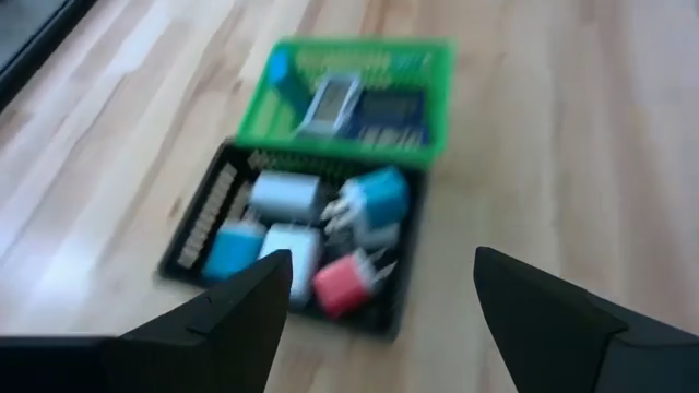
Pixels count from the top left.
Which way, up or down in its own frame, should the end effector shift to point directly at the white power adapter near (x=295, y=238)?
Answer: down
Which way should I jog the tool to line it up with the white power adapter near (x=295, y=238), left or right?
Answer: left
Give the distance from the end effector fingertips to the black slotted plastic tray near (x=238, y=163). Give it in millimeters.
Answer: about 193 millimeters
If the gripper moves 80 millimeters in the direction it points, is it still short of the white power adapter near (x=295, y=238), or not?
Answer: yes
